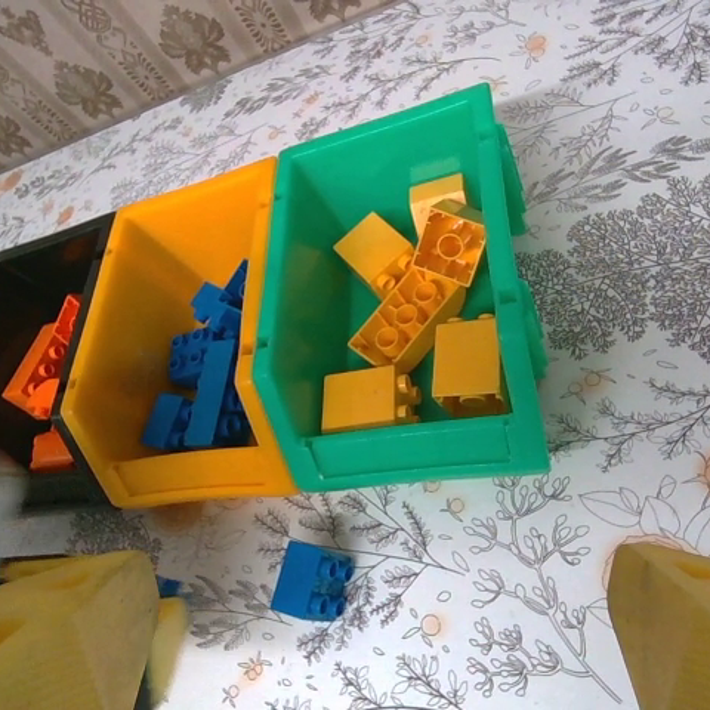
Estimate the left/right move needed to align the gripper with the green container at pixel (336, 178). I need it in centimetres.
left 2.1 cm
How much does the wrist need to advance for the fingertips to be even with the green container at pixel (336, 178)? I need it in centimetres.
26.8 cm
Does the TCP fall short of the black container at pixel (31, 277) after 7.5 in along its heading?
yes
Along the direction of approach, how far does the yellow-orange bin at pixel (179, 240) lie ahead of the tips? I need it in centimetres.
30.3 cm
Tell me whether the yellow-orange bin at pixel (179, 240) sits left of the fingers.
yes
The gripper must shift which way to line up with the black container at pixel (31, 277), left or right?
left
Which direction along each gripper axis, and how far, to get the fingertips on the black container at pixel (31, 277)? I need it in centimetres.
left 25.0 cm, down 5.4 cm, forward 33.6 cm
